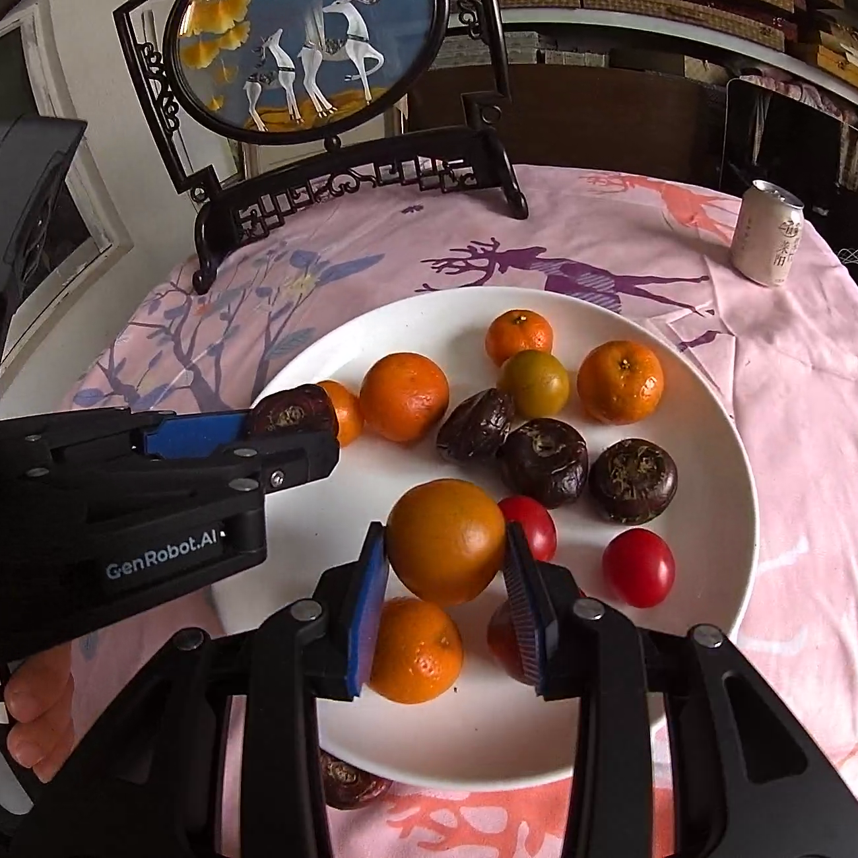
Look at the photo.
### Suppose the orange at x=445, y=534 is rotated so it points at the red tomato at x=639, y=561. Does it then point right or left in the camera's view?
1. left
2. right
2

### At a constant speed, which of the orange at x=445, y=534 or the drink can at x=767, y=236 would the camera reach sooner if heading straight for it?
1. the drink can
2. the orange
2

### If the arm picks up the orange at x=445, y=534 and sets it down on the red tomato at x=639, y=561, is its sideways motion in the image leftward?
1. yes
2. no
2

